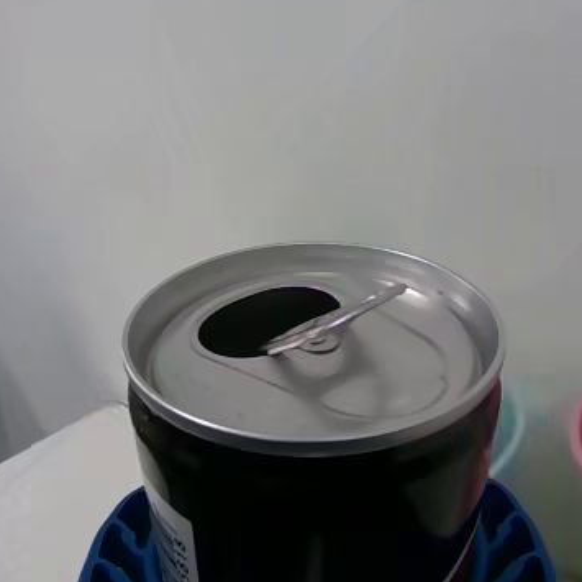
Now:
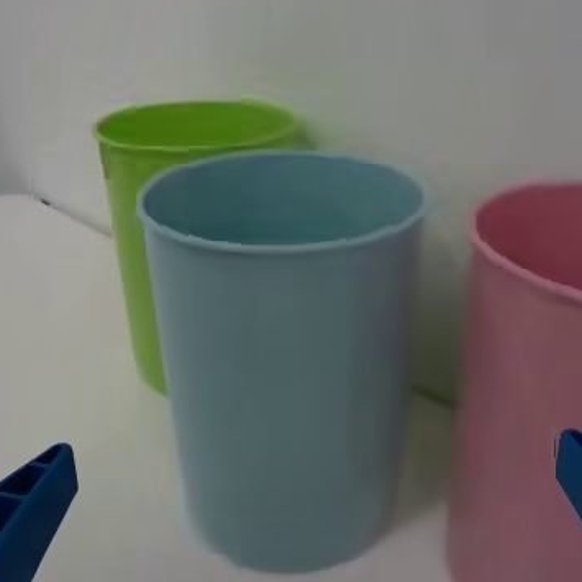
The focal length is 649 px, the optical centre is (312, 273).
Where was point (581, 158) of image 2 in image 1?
out of view
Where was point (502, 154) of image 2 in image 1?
[581, 324]
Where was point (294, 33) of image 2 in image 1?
[339, 234]
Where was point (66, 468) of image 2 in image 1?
on the gripper
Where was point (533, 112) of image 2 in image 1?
out of view
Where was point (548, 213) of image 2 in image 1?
out of view
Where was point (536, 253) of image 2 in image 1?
out of view
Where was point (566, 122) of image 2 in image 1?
out of view
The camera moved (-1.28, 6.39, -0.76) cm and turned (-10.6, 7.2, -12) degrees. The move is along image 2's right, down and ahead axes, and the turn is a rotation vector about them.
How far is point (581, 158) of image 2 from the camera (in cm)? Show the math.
Same point in image 1: out of view, so can't triangulate
Depth by eye: about 39.4 cm
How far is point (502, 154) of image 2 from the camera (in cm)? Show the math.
Same point in image 1: (581, 324)
Lens distortion: small
Without the rotation = (581, 324) rotated by (10.6, -7.2, 12) degrees = (486, 249)
Disparity in y = 249 - 154 = 95 px
Pixels from centre = 249 - 273 = -24 px
Depth = (focal length * move down - pixels from centre * move ahead) / disparity = (649 * 6.39 - (-24) * (-0.76)) / 95 = (4147.11 - 18.24) / 95 = 4128.87 / 95 = 43.5 cm
